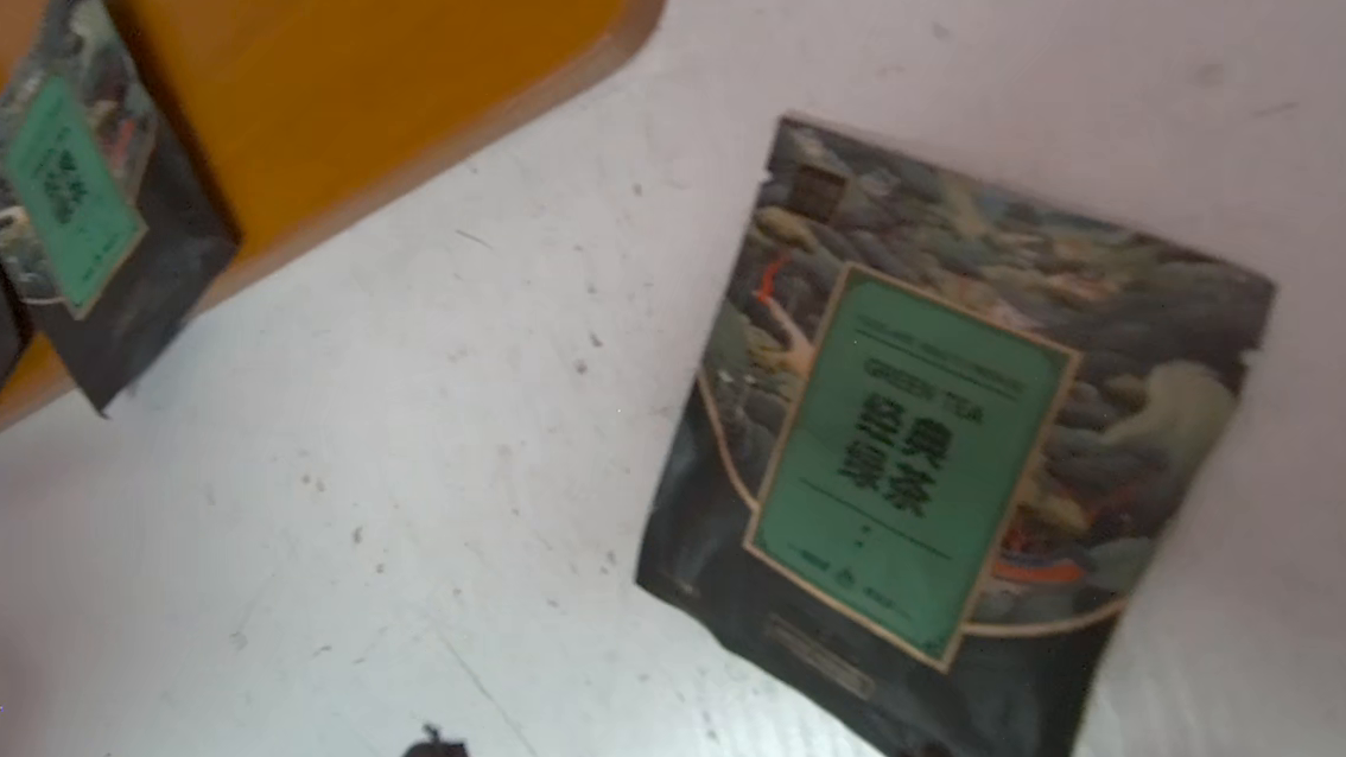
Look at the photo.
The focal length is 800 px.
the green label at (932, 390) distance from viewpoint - 12.6 centimeters
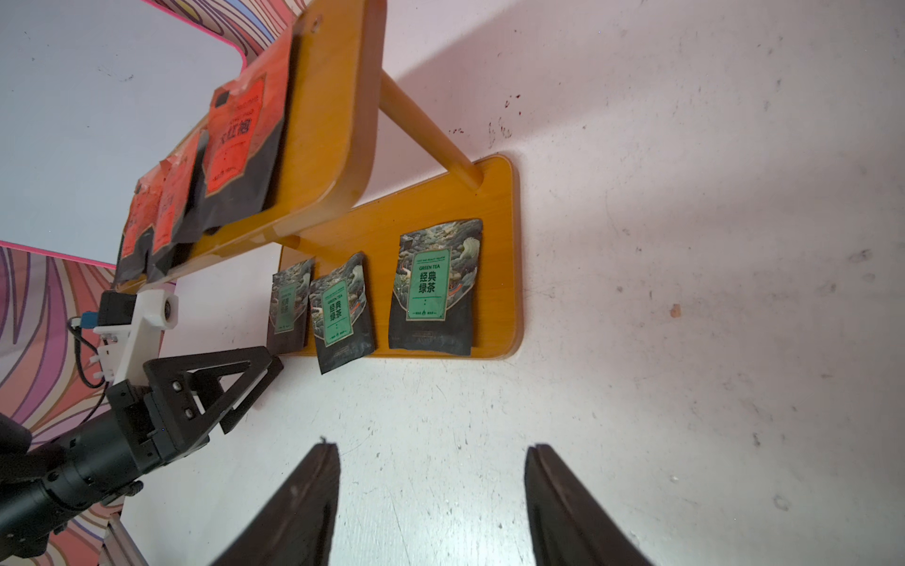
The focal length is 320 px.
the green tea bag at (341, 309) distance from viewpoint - 28.4 centimeters
